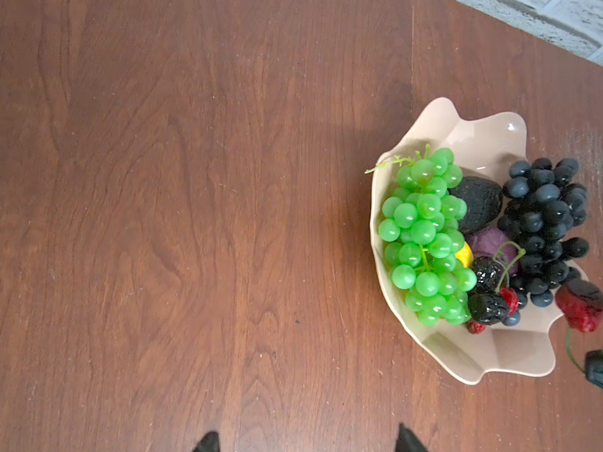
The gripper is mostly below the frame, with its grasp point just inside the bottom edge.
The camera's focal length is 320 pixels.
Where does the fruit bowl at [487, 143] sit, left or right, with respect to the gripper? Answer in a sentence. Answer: The answer is right.
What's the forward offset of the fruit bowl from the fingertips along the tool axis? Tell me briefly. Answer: Still 28.5 cm.
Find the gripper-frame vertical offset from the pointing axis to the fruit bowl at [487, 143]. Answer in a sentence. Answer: It's 4.3 cm up in the gripper's frame.
